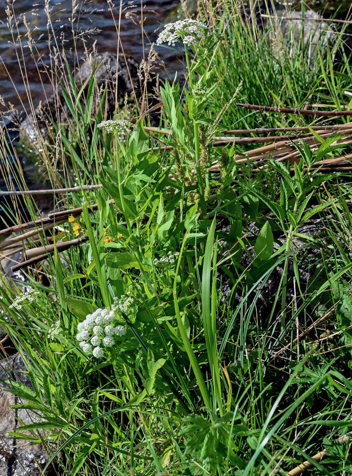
Q: The tall plant stem at (196, 143) is how far from the camera?
A: 1.44 m B: 3.23 m C: 2.16 m
A: A: 1.44 m
Q: Okay, the surface at (151, 306) versus the dried brown reed stem at (58, 247): which one's closer to the camera?
A: the surface at (151, 306) B: the dried brown reed stem at (58, 247)
A: A: the surface at (151, 306)
Q: Give me the range from the camera to the surface at (112, 326).
A: 0.74 m B: 1.27 m
A: B: 1.27 m
